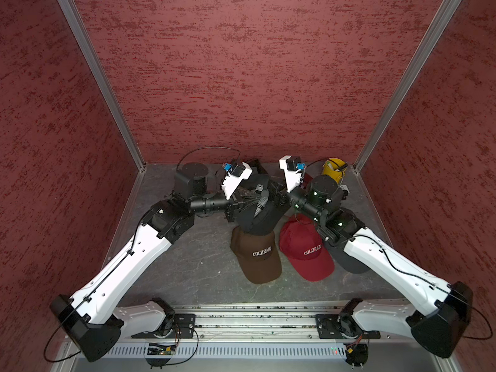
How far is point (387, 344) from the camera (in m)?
0.735
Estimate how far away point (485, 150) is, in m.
0.623
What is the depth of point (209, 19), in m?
0.745
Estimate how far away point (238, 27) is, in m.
0.760
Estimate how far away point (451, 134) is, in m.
0.725
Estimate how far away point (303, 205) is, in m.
0.584
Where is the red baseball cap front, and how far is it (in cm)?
(304, 246), 85.4 cm
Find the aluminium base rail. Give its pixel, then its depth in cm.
(213, 321), 77.5 cm
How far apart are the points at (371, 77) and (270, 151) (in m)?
0.523
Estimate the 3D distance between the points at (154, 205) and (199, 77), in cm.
61.6
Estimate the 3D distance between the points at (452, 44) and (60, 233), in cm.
138.1
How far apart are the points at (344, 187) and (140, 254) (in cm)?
100.5
